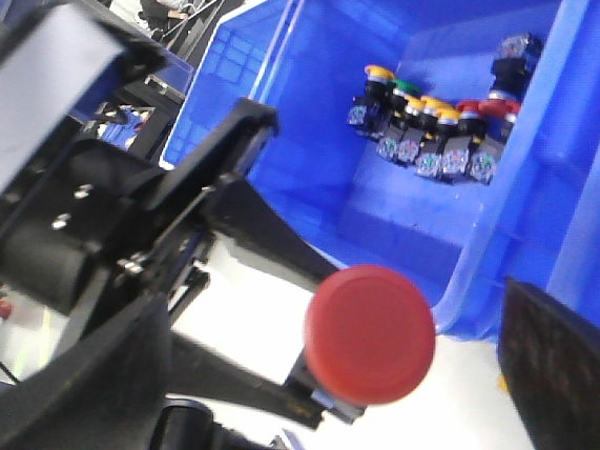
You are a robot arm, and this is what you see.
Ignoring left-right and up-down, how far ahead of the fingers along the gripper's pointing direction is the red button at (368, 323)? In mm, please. 24
